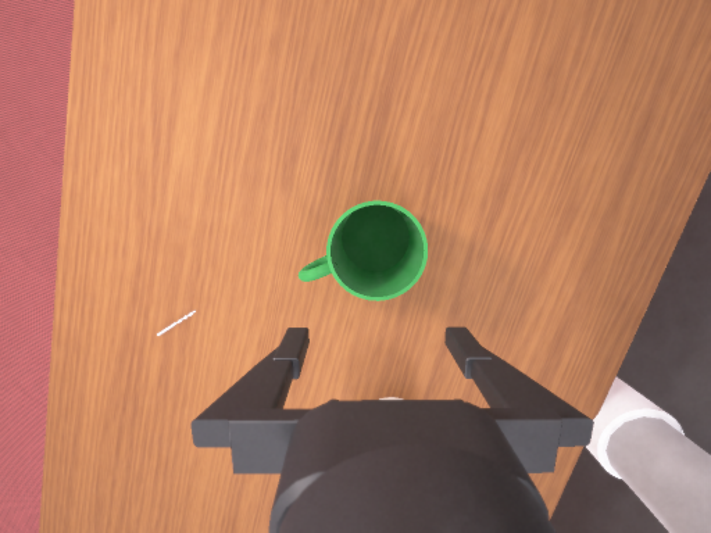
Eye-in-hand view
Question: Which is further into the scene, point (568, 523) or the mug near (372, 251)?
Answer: point (568, 523)

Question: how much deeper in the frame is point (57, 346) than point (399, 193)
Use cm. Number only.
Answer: 5.3

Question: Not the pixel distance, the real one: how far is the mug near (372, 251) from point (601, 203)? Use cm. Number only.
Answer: 23.2

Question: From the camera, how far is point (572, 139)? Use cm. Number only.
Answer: 31.6

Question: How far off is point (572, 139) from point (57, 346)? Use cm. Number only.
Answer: 60.5

